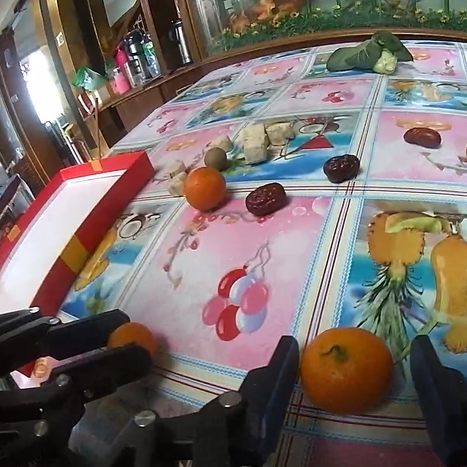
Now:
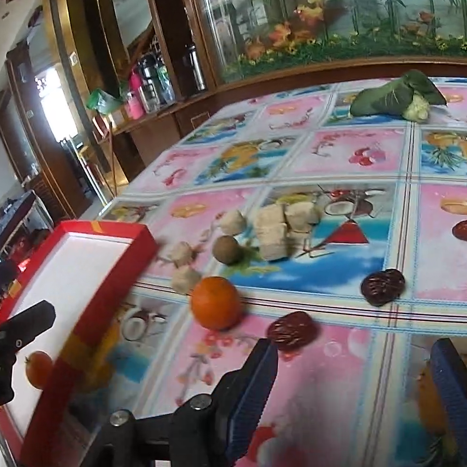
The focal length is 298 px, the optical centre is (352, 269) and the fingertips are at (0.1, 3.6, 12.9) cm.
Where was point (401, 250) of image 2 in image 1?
[360, 150]
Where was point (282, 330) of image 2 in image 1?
[258, 194]
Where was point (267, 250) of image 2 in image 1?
[250, 152]
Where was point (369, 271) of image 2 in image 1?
[331, 158]
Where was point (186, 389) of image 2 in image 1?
[174, 256]
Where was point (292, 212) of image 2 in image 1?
[272, 129]
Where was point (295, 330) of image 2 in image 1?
[269, 192]
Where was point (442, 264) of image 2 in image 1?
[393, 158]
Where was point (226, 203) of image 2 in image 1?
[215, 135]
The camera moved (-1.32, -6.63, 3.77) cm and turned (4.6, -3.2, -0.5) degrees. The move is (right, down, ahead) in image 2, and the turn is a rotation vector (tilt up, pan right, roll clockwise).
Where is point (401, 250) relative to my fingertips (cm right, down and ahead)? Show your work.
In image 1: (360, 150)
Lens distortion: too large to triangulate
Depth: about 20.3 cm
Right of the camera = (x - centre x) * depth / focal length = (401 - 352) * 20.3 / 298 = 3.3 cm
Down from the camera = (y - centre y) * depth / focal length = (250 - 269) * 20.3 / 298 = -1.3 cm
Offset = (right, down, depth) - fingertips = (3.3, -1.3, 20.3) - (0.1, 3.6, 12.9) = (3.2, -4.9, 7.4) cm
Between the fingers? no
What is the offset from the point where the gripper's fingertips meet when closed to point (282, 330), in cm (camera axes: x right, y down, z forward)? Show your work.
In image 1: (258, 194)
Lens distortion: small
Corrected for the turn = (258, 194) rotated by (-4.6, 3.2, 0.5) degrees = (278, 219)
Disparity in y = 219 - 330 = -111 px
Pixels from centre = 219 - 269 = -50 px
Depth = (focal length * move down - pixels from centre * move ahead) / disparity = (298 * (-6.63) - (-50) * 3.77) / (-111) = (-1975.74 - (-188.5)) / (-111) = -1787.24 / (-111) = 16.1 cm
Right of the camera: about -3.9 cm
Down from the camera: about 3.4 cm
Offset = (right, down, depth) - fingertips = (-3.9, 3.4, 16.1) - (0.1, 3.6, 12.9) = (-4.0, -0.2, 3.2) cm
Between the fingers? no
